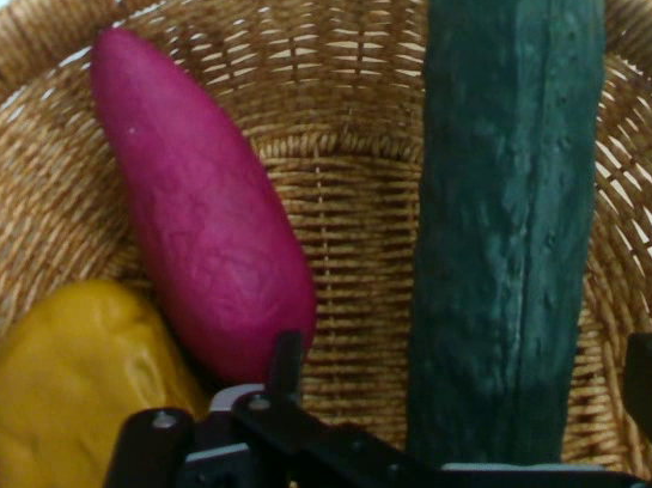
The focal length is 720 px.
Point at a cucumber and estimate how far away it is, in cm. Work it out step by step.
Location: (515, 54)
Opposite edges: (420, 195), (593, 204)
Span in pixels = sqrt((593 - 420)**2 + (204 - 195)**2) = 173 px
Real span ~ 3.9 cm
Depth = focal length * real span / span in pixels = 720 * 3.9 / 173 = 16.2 cm
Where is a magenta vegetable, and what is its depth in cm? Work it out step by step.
Location: (227, 267)
Opposite edges: (134, 227), (265, 170)
Span in pixels = sqrt((265 - 134)**2 + (227 - 170)**2) = 143 px
Real span ~ 4.2 cm
Depth = focal length * real span / span in pixels = 720 * 4.2 / 143 = 21.1 cm
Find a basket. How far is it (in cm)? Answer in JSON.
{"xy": [303, 30], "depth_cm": 23.6}
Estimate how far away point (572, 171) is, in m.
0.156
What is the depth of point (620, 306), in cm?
22.8
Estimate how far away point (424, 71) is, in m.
0.174
